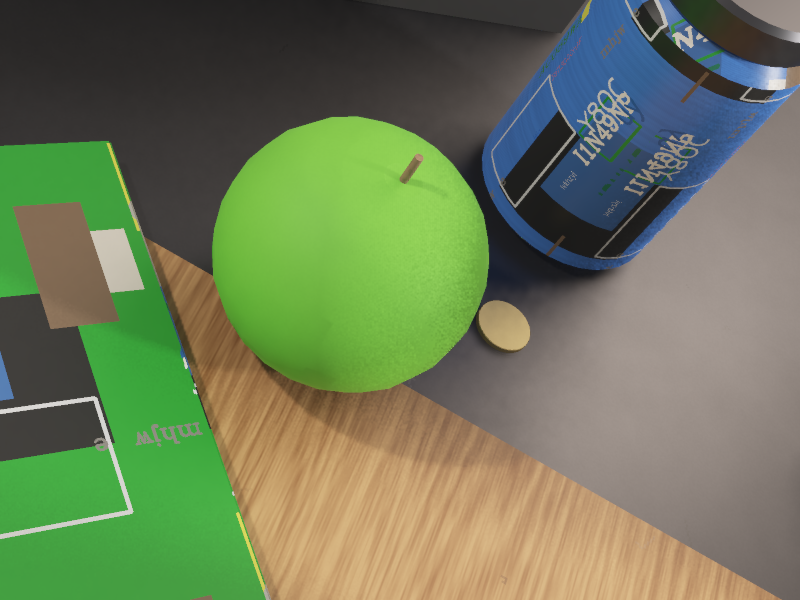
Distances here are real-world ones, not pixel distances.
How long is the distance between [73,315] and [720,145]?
0.668 ft

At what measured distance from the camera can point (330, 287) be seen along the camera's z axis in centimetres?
38.9

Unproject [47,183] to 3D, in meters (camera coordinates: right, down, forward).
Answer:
(-0.102, -0.034, 0.430)

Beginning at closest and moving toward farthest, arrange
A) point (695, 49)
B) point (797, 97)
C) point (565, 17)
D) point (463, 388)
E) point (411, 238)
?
1. point (411, 238)
2. point (695, 49)
3. point (463, 388)
4. point (565, 17)
5. point (797, 97)

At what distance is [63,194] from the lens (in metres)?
0.430

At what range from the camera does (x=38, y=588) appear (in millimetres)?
363

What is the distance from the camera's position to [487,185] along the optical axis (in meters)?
0.512

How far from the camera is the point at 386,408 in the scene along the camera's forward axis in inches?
17.70

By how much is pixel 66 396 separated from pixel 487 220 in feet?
0.575

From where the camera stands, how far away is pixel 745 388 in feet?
1.709

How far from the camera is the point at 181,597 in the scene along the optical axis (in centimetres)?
37.8

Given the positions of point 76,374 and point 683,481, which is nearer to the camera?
point 76,374

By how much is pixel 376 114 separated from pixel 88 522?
0.650ft

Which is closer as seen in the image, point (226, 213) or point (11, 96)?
point (226, 213)

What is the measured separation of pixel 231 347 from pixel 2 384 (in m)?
0.074

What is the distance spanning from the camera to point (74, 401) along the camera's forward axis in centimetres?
39.5

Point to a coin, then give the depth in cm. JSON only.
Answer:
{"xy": [503, 326], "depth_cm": 48.6}

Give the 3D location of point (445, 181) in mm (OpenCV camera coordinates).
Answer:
(13, -33, 409)
